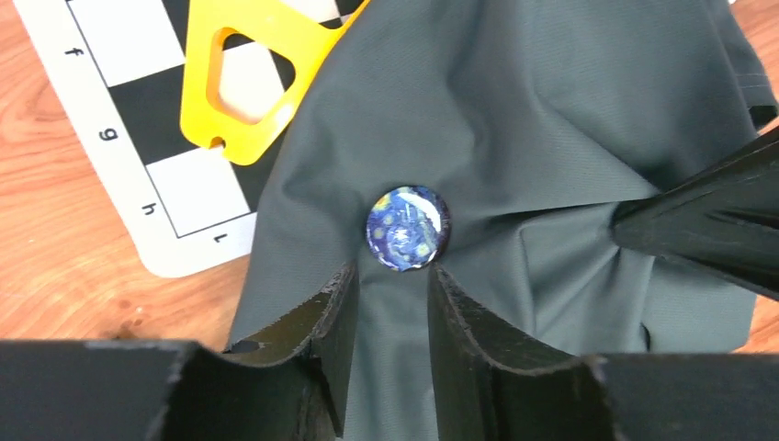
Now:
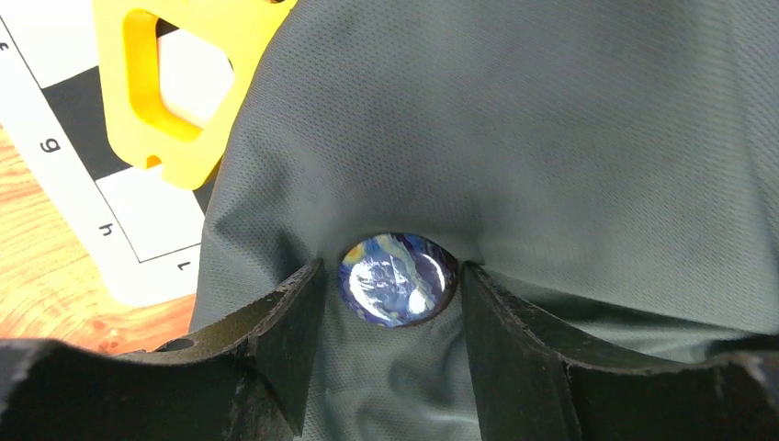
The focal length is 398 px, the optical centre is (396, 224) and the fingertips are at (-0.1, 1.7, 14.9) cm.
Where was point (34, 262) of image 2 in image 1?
[66, 245]
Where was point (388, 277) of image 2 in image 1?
[403, 222]
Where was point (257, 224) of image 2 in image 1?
[312, 184]
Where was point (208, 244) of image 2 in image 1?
[272, 203]
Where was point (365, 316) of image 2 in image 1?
[384, 259]
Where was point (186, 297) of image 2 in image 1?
[219, 267]
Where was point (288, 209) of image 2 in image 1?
[334, 171]
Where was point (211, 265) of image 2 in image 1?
[273, 222]
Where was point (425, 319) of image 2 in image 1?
[429, 261]
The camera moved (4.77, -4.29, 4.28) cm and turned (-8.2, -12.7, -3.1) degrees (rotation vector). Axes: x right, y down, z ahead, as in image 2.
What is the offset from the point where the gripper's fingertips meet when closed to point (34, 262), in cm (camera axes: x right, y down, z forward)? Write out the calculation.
In image 1: (66, 245)
Lens distortion: small
Corrected for the turn = (66, 245) rotated by (8.2, 12.7, 3.1) degrees = (193, 175)
Disparity in x = 193 - 34 = 159 px
Pixels from centre = 193 - 396 = -203 px
Depth = (focal length * move right - pixels from centre * move ahead) / disparity = (398 * 4.77 - (-203) * 4.28) / 159 = (1898.46 - (-868.84)) / 159 = 2767.3 / 159 = 17.4 cm
Right of the camera ≈ -16.1 cm
Down from the camera ≈ 1.7 cm
From the fingertips = (right, down, depth) - fingertips = (-16.1, 1.7, 17.4) - (-0.1, 1.7, 14.9) = (-16.0, 0.0, 2.5) cm
Between the fingers? no
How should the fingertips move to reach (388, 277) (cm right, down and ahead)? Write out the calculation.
In image 1: (403, 222)
Lens distortion: small
Corrected for the turn = (403, 222) rotated by (8.2, 12.7, 3.1) degrees = (495, 166)
Disparity in y = 166 - 277 = -111 px
Pixels from centre = 166 - 224 = -58 px
Depth = (focal length * move down - pixels from centre * move ahead) / disparity = (398 * (-4.29) - (-58) * 4.28) / (-111) = (-1707.42 - (-248.24)) / (-111) = -1459.18 / (-111) = 13.1 cm
Right of the camera = (x - centre x) * depth / focal length = (388 - 396) * 13.1 / 398 = -0.3 cm
Down from the camera = (y - centre y) * depth / focal length = (277 - 224) * 13.1 / 398 = 1.7 cm
From the fingertips = (right, down, depth) - fingertips = (-0.3, 1.7, 13.1) - (-0.1, 1.7, 14.9) = (-0.2, 0.0, -1.8) cm
Between the fingers? maybe
